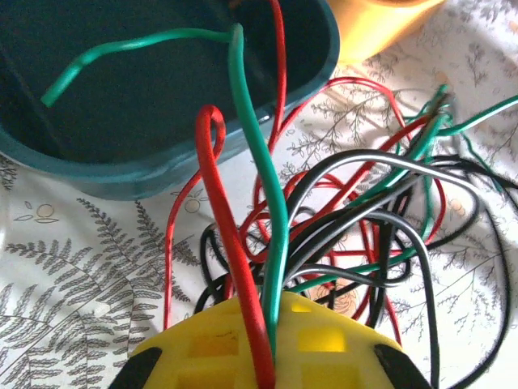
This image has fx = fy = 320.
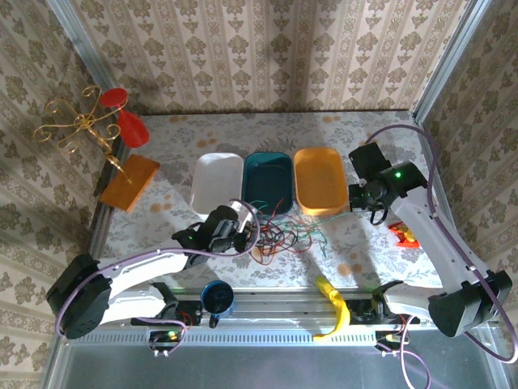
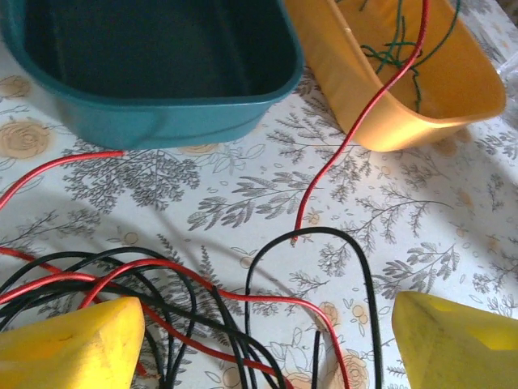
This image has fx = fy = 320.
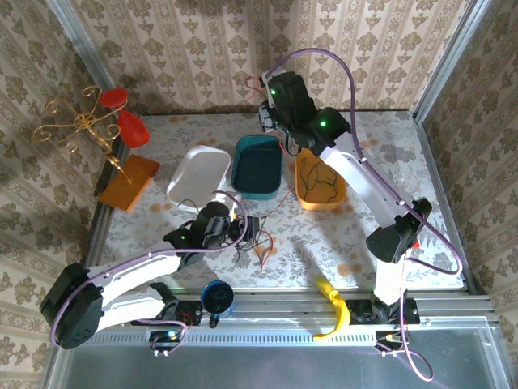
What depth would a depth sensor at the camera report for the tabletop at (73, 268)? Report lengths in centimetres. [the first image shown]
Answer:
~15.3cm
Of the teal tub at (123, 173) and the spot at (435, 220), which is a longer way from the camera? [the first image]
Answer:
the spot at (435, 220)
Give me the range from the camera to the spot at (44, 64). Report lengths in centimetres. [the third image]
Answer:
~18.6cm
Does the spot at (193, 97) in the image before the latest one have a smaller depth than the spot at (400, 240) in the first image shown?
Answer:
no
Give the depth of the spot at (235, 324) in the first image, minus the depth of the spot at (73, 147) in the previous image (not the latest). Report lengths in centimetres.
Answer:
-12.6cm
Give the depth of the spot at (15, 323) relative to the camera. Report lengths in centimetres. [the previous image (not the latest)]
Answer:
~15.3cm
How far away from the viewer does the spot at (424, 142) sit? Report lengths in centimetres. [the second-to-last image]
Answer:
~29.0cm
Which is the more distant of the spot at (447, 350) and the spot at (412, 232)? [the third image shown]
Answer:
the spot at (412, 232)
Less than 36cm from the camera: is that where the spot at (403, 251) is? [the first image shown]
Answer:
yes
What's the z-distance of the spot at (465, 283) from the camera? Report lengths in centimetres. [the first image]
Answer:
~20.6cm
